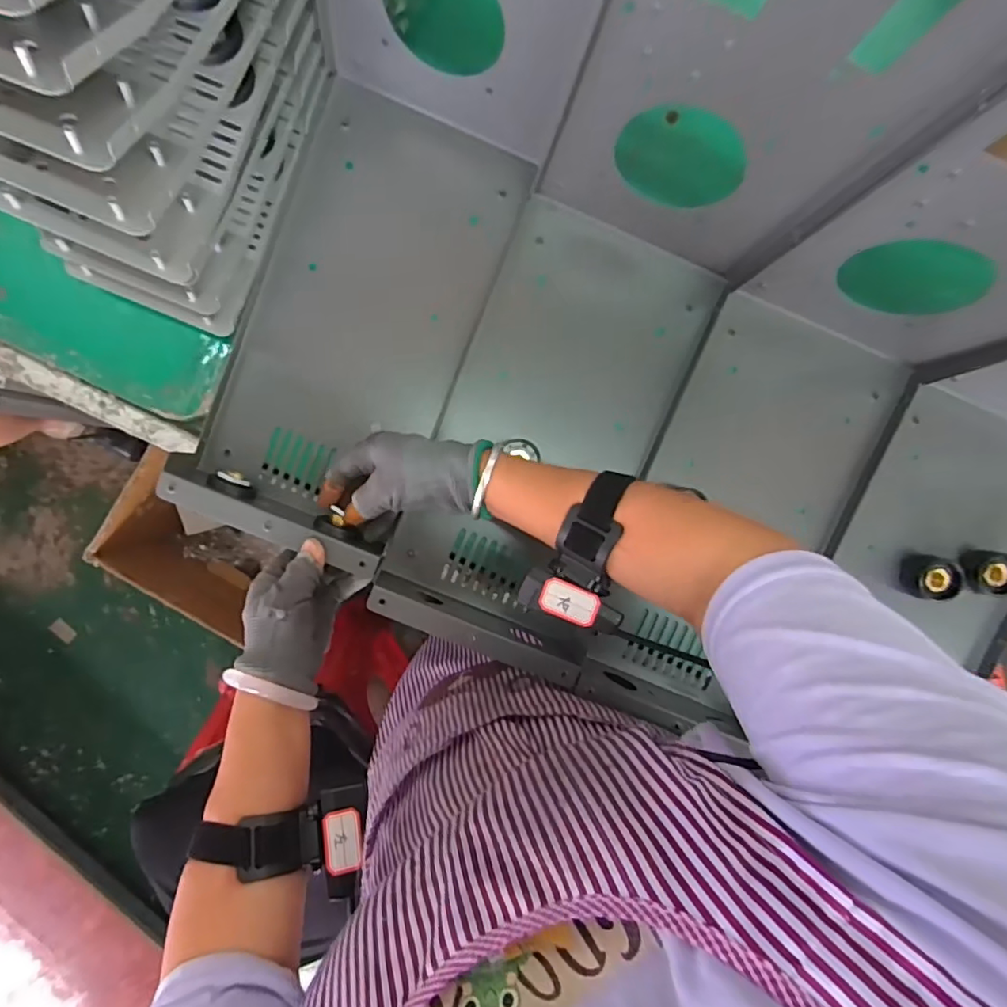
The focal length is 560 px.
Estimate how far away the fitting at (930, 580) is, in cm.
49.3
